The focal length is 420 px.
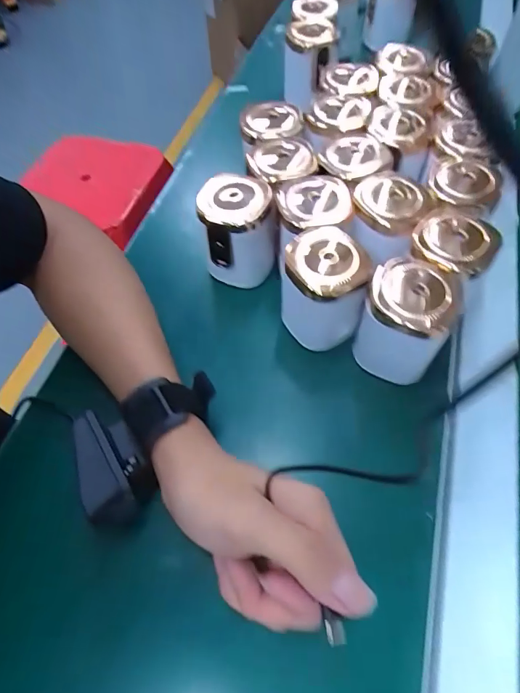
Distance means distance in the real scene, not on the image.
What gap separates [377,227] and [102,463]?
0.247 meters

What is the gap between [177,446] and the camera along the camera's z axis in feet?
0.756

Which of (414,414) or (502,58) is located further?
(502,58)

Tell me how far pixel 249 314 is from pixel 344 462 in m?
0.152

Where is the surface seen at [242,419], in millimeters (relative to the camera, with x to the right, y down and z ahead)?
(-16, 67, 379)

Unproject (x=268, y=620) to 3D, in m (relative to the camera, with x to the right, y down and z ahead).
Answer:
(0.004, 0.134, 0.203)

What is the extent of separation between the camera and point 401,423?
1.078ft

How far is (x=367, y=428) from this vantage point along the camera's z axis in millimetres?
342

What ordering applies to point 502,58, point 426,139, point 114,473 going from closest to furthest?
point 114,473
point 426,139
point 502,58

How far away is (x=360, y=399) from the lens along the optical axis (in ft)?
1.090

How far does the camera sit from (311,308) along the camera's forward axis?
321mm

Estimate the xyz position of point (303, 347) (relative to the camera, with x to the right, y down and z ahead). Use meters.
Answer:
(0.035, 0.001, 0.333)

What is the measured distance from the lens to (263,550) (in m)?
0.187

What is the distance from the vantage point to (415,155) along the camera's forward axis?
358 millimetres

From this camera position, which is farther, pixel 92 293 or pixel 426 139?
pixel 426 139

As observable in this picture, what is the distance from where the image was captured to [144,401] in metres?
0.252

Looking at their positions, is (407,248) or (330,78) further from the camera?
(330,78)

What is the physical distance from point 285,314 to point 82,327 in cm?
15.4

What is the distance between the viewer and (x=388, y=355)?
12.14 inches

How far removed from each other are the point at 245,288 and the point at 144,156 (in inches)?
28.22

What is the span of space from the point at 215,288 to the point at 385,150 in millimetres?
181

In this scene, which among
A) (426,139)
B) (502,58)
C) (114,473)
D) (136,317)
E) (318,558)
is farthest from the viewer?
(502,58)

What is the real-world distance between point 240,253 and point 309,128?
0.446ft
